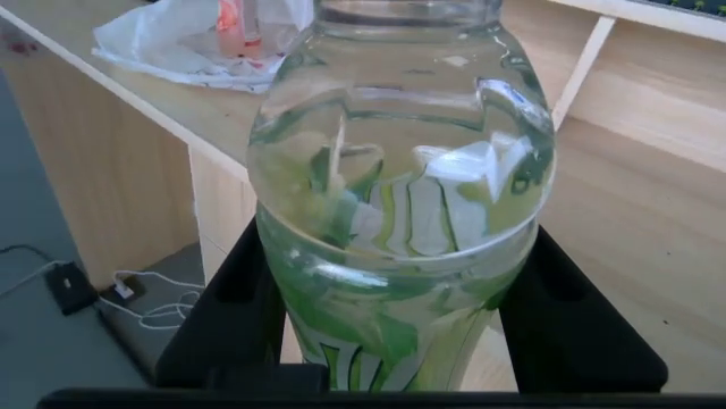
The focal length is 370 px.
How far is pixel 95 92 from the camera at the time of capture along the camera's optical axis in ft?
3.197

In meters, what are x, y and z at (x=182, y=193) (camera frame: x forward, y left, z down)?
(1.319, 0.638, -0.035)

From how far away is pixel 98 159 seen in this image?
3.496 feet

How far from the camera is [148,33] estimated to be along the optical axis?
1.640 ft

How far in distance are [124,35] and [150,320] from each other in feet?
3.418

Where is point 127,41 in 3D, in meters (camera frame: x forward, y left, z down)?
(0.502, 0.318, -0.220)

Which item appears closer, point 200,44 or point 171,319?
point 200,44

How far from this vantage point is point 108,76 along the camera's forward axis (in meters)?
0.478

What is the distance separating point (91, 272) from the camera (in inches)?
47.95

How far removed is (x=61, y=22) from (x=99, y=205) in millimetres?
650

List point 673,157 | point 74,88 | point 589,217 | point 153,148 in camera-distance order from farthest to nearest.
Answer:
point 153,148
point 74,88
point 673,157
point 589,217

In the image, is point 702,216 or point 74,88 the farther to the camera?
point 74,88

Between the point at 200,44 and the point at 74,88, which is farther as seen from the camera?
the point at 74,88

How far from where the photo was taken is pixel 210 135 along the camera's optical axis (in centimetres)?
39.0

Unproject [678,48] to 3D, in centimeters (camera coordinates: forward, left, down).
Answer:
(47.7, -40.8, -20.0)

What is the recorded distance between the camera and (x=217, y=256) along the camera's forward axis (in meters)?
0.513

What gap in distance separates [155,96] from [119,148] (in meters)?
0.797

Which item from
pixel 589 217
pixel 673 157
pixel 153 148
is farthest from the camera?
pixel 153 148

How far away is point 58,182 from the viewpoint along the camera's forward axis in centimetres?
101.6

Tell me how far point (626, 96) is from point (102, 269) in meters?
1.493

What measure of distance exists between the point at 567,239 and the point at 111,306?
4.708ft

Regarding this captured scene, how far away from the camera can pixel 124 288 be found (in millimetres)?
1310

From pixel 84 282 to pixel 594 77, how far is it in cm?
157.2
